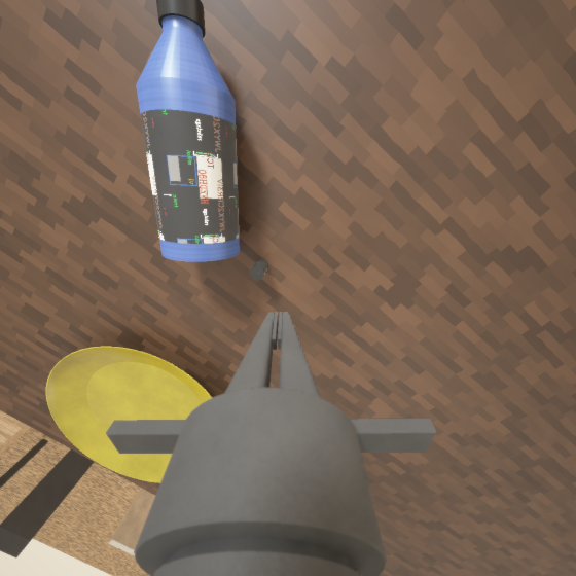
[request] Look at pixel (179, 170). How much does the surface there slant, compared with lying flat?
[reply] ~6 degrees
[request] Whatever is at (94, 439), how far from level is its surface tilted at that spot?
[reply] ~25 degrees
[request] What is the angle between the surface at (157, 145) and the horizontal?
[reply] ~19 degrees
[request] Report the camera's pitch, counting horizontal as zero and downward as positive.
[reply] ~68 degrees
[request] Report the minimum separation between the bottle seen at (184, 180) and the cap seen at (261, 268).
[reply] ~1.9 cm
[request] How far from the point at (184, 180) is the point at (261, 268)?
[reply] ~9.9 cm
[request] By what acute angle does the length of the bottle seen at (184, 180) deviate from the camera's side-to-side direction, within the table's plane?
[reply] ~87 degrees
